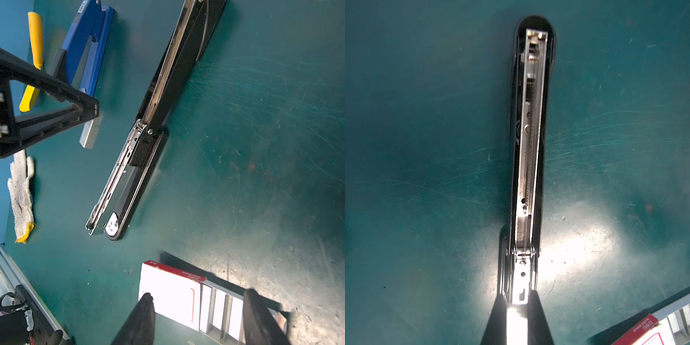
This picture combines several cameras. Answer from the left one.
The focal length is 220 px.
Distance and direction, both horizontal and vertical, from the gripper's aim to the short silvery strip at (89,133) in inches? Answer in JSON. Count right and up as positive. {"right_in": -3.8, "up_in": 1.2}
Compute the distance along the gripper's forward axis from the finger tips to the short silvery strip at (89,133). In inches, please. Answer in JSON. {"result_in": 5.6}
